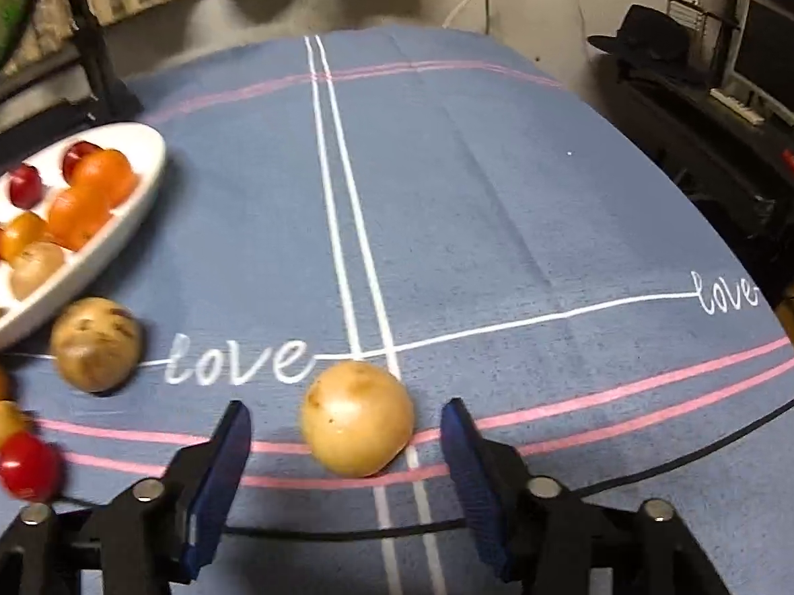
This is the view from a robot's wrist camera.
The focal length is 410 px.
The pale tan fruit is approximately 3.6 cm in width.
Judging by eye, the pale tan fruit is 11.8 cm from the camera.
